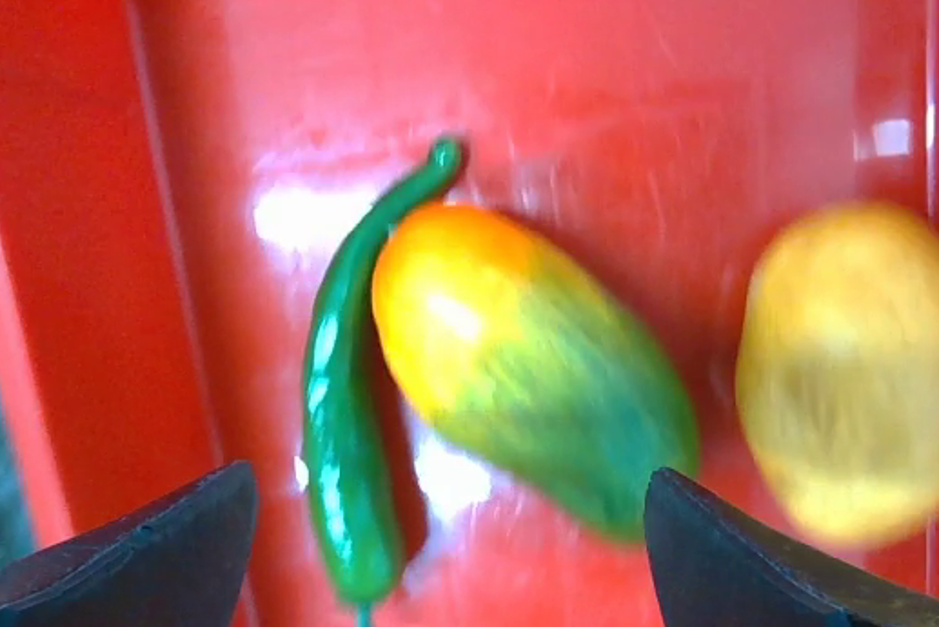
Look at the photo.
1. What advance is still needed to bring the fingertips level with the food at (874, 344) (m)?
0.042 m
2. Where does the food at (874, 344) sit laterally compared with the fingertips (m)?
right: 0.106 m
